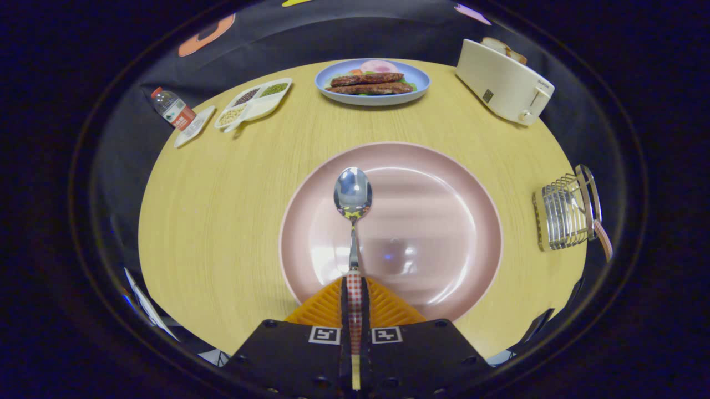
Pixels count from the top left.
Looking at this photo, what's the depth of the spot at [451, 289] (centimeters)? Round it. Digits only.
13
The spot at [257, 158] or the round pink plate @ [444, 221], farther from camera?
spot at [257, 158]
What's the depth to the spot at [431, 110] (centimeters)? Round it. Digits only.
23
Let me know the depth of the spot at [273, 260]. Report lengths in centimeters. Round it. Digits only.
15
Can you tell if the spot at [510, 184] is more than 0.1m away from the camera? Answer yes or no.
Yes
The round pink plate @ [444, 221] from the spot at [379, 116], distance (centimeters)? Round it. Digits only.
18
